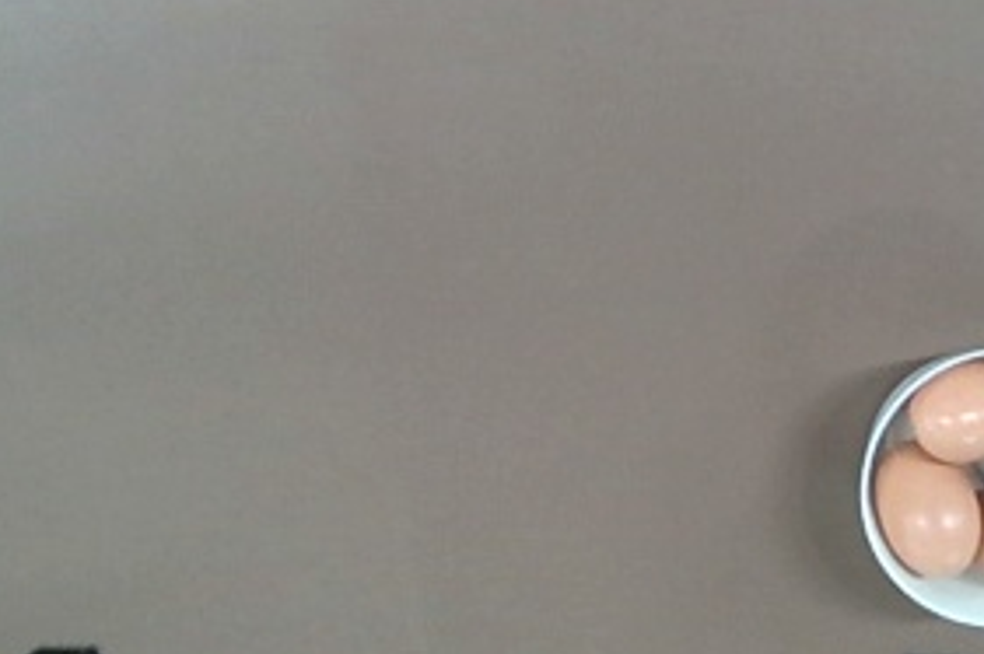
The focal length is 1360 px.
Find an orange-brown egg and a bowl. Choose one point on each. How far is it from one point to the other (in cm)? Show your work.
Orange-brown egg: pixel (926, 501), depth ~ 55.0 cm
Bowl: pixel (964, 599), depth ~ 55.6 cm
Offset across the image ~ 4.5 cm
Depth offset = 55.6 - 55.0 = 0.6 cm
Total distance = sqrt(offset across the image**2 + depth offset**2) = sqrt(4.5**2 + 0.6**2) = 4.5 cm
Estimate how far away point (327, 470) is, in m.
0.596
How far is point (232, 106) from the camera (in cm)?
57.9
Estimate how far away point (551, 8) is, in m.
0.575
